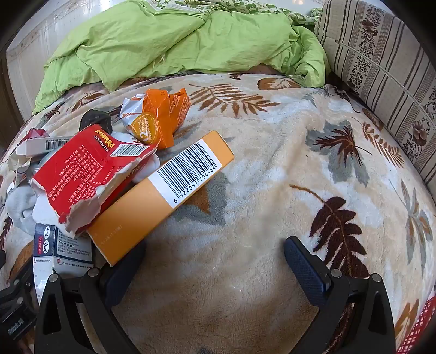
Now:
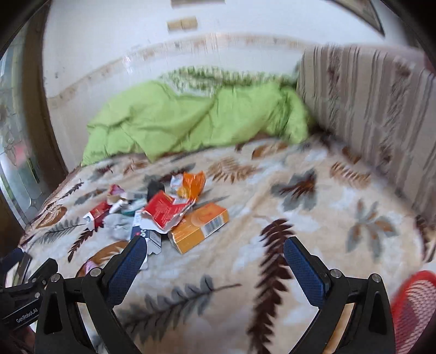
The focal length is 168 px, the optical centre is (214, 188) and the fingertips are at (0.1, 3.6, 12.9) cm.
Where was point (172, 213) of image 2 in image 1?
[101, 180]
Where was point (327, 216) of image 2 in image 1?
[384, 199]
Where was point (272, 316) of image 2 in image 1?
out of view
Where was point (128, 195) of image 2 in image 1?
[33, 145]
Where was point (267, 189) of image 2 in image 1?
[303, 134]
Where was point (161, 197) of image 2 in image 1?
[86, 142]
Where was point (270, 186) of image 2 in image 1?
[306, 130]
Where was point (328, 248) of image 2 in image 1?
[396, 257]
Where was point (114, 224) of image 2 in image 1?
[18, 211]
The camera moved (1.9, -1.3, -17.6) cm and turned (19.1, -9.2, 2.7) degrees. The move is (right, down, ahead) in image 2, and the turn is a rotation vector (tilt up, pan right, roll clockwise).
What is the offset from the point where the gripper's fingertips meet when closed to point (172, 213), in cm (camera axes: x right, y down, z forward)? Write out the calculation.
In image 1: (101, 180)
Lens distortion: too large to triangulate
Depth ≈ 26.5 cm
Right of the camera ≈ -6.8 cm
Down from the camera ≈ 4.1 cm
From the fingertips = (right, down, depth) - fingertips = (-6.8, 4.1, 26.5) - (0.1, 3.6, 12.9) = (-6.9, 0.5, 13.6) cm
If I closed now, would that point be between the fingertips? no
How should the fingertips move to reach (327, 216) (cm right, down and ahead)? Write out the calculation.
In image 1: (384, 199)
Lens distortion: too large to triangulate
Depth ≈ 25.6 cm
Right of the camera ≈ 20.7 cm
Down from the camera ≈ 5.2 cm
From the fingertips = (right, down, depth) - fingertips = (20.7, 5.2, 25.6) - (0.1, 3.6, 12.9) = (20.6, 1.6, 12.7) cm
If I closed now, would that point be between the fingertips? no
